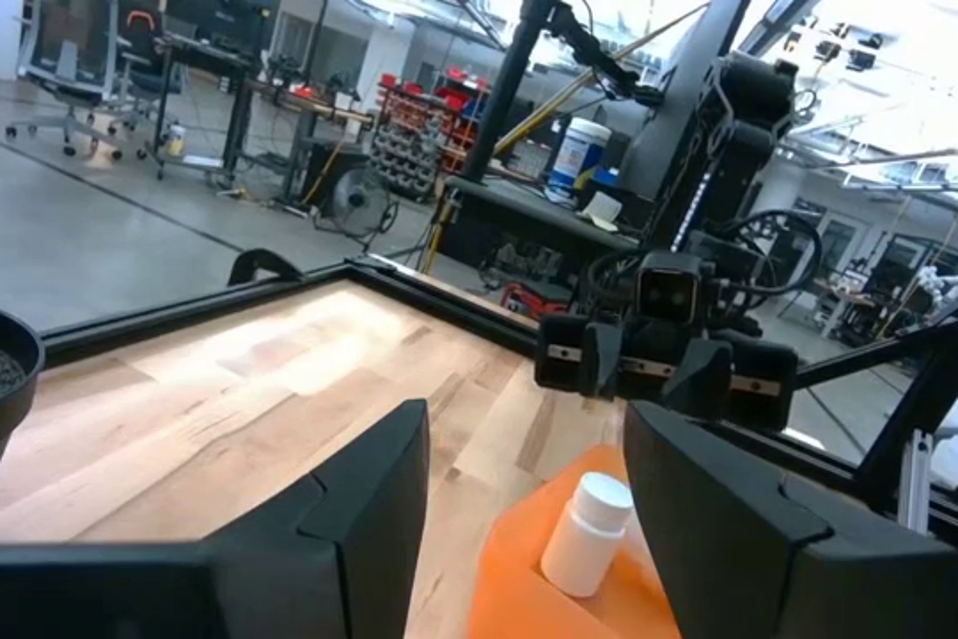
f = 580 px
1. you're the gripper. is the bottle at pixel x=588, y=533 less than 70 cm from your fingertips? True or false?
true
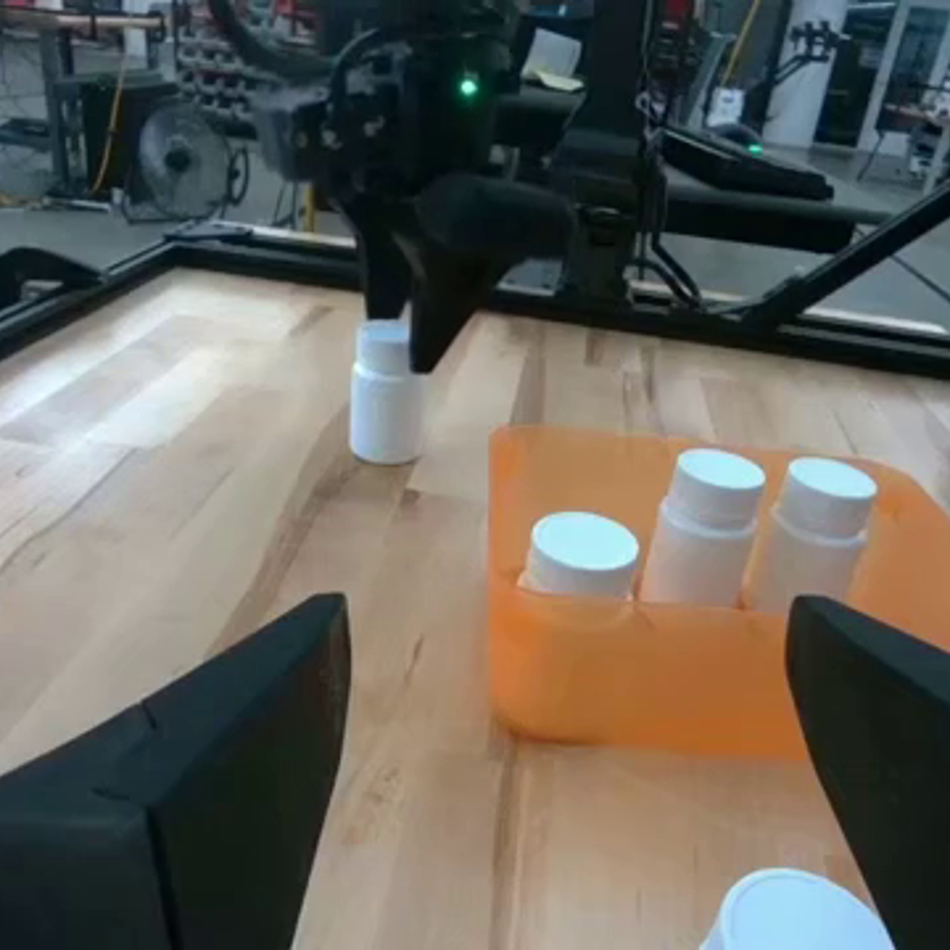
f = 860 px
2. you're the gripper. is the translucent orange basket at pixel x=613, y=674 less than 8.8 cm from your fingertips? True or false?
false
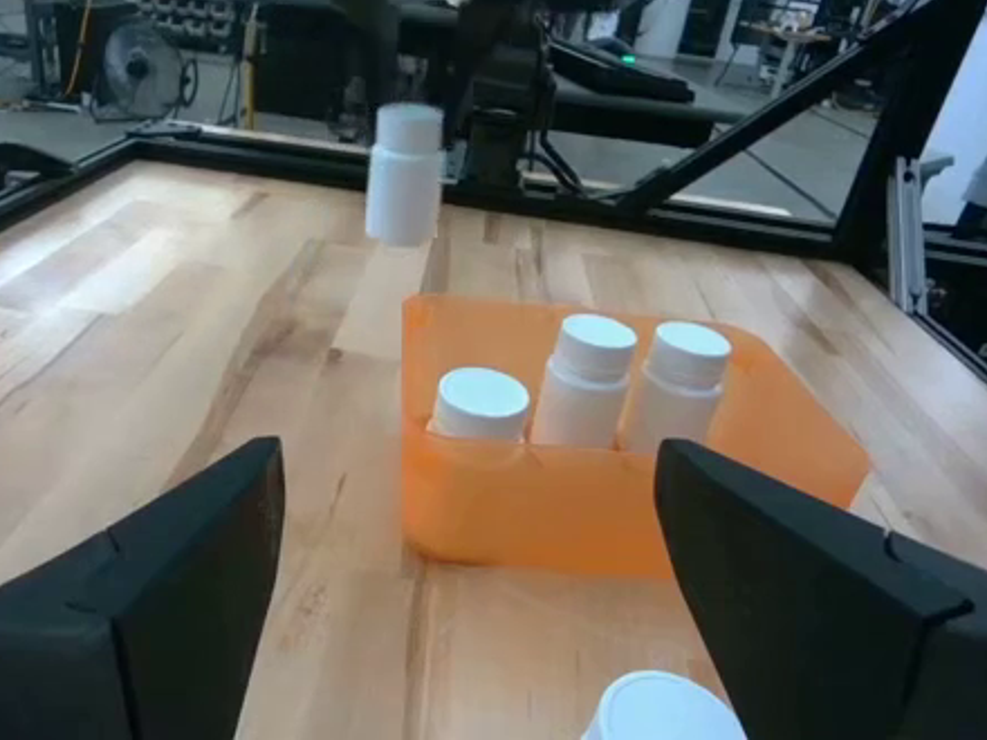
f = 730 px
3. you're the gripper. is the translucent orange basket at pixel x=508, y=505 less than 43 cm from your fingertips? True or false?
true
